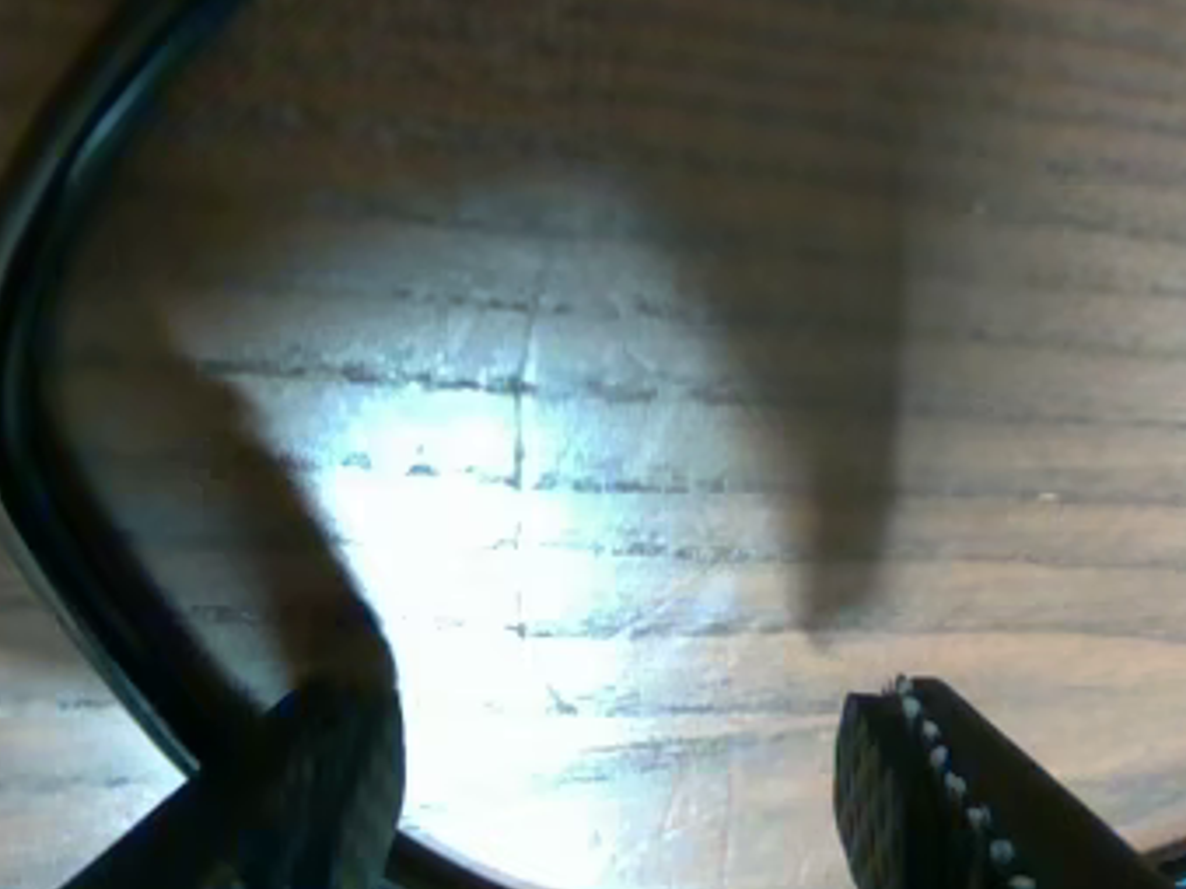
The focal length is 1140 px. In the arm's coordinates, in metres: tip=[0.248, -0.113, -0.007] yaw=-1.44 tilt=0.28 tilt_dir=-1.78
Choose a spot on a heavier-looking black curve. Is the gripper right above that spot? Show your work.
Heavier-looking black curve: pixel (61, 187)
Where the gripper would land: (592, 683)
Error right in the picture ~ -0.033 m
Error up in the picture ~ 0.052 m
Picture right, in the arm's axes = (cos(yaw), sin(yaw)) = (cos(-1.44), sin(-1.44)) = (0.130, -0.991)
Picture up, in the arm's axes = (-sin(yaw), cos(yaw)) = (0.991, 0.130)
Move = error right * picture right + error up * picture up = -0.033 * (0.130, -0.991) + 0.052 * (0.991, 0.130) = (0.047, 0.039) m
Target = tip + move = (0.248, -0.113) + (0.047, 0.039) = (0.295, -0.074) m
Distance to move = sqrt(0.047**2 + 0.039**2) = 0.061 m
Lined up (within 0.02 m)? 0.061 >= 0.02, so no
